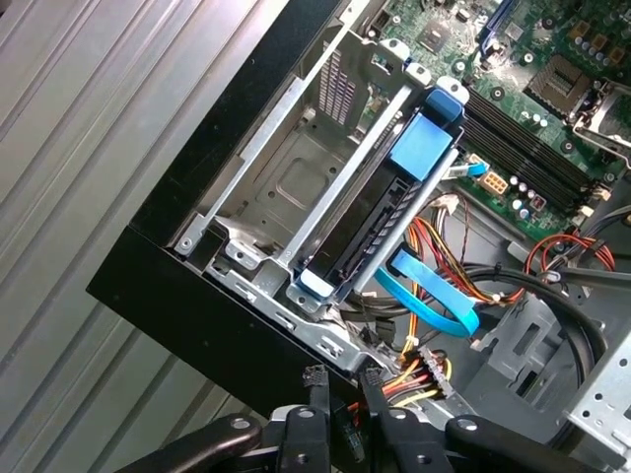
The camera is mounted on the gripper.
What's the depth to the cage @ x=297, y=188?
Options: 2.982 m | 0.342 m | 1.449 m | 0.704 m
0.342 m

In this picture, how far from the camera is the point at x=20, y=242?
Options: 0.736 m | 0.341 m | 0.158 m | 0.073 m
0.341 m

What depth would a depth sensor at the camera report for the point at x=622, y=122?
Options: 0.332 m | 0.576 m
0.332 m

